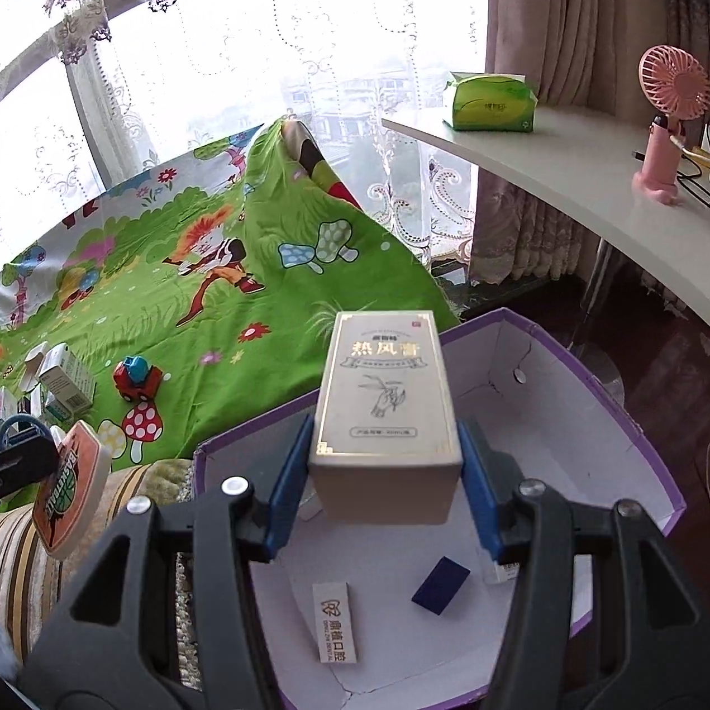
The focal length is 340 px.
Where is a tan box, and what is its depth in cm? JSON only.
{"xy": [385, 458], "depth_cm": 10.3}
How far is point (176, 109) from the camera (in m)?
0.508
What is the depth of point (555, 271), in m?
1.065
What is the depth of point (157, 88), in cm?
45.5
